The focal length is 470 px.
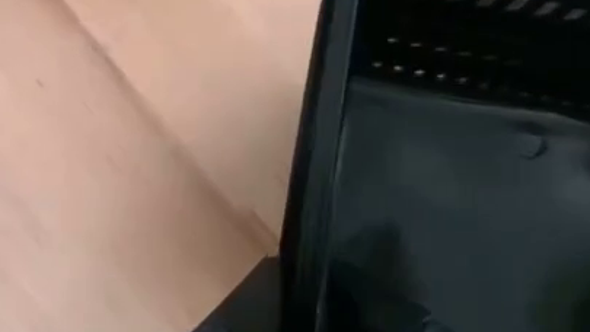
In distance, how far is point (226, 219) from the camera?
168 mm

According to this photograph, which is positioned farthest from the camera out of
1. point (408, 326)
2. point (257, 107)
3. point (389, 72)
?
point (257, 107)

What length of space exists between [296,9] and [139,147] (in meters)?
0.08

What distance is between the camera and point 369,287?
0.09 meters

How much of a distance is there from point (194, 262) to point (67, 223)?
4.7 cm

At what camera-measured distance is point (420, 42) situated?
132 mm

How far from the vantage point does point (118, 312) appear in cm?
16.0

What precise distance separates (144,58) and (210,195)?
55 millimetres

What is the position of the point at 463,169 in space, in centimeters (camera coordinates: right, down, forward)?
(5.5, 0.1, 15.7)

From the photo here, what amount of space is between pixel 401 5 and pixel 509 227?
85mm

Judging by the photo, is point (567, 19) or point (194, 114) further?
point (194, 114)

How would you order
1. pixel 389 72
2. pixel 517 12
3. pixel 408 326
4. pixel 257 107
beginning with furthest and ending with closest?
pixel 257 107 > pixel 389 72 > pixel 517 12 > pixel 408 326

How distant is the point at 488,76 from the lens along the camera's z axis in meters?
0.15

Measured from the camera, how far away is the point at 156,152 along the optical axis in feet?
0.55

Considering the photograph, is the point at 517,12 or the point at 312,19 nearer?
the point at 517,12

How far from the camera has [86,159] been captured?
0.16 metres

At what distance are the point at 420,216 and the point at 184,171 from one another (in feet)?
0.27

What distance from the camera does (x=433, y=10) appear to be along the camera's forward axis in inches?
4.64

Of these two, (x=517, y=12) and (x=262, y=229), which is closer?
(x=517, y=12)

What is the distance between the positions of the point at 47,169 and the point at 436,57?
13.3 cm

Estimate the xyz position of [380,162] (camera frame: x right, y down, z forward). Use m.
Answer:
(0.027, -0.001, 0.152)

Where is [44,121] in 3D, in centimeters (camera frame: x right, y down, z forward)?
(-8.9, -1.6, 16.3)

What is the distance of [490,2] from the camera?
113mm
